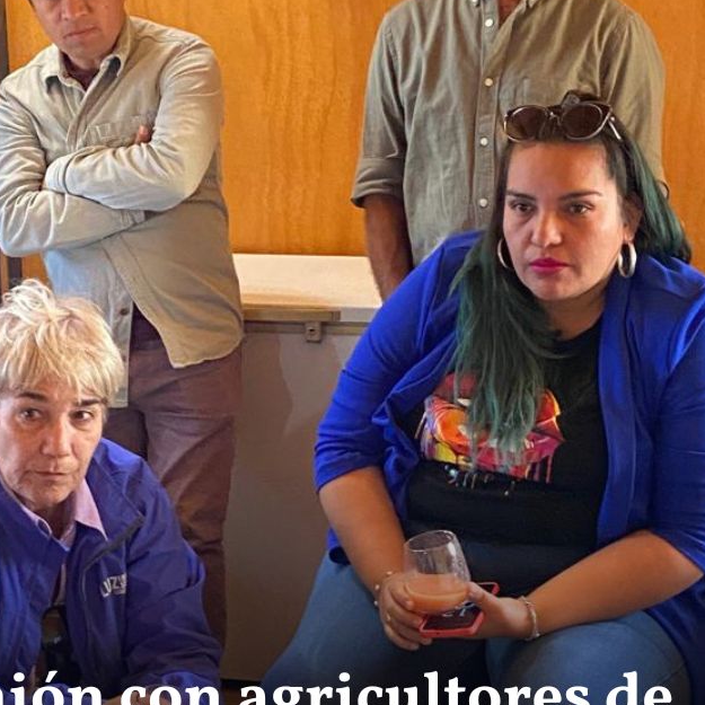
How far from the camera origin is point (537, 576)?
5.19 ft

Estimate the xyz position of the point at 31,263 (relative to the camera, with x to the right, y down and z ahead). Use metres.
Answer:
(-0.58, -0.16, 2.54)

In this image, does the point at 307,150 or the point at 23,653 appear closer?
the point at 23,653

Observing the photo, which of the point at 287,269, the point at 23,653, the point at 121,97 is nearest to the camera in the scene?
the point at 23,653

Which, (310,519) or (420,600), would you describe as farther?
(310,519)

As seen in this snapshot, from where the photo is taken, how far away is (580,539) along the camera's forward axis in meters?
1.58

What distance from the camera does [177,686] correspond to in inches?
58.8

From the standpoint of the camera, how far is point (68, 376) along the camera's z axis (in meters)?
1.41

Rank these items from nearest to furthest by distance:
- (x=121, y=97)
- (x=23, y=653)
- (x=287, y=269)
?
(x=23, y=653) → (x=121, y=97) → (x=287, y=269)

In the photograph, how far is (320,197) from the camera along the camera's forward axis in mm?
2552

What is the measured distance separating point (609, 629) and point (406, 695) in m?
0.24

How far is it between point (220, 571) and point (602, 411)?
33.2 inches

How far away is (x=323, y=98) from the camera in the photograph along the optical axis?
8.21 ft

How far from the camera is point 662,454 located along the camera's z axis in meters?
1.54

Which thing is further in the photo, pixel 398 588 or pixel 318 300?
pixel 318 300

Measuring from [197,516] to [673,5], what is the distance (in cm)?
115

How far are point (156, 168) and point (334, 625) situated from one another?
69cm

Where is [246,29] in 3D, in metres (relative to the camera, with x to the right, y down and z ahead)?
(-0.18, -0.56, 2.48)

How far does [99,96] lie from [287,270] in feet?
1.82

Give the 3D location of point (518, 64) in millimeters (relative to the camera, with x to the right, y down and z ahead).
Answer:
(215, -374, 1890)

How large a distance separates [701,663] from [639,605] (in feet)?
0.45

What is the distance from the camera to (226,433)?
2137mm

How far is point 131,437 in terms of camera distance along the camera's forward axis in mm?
2108
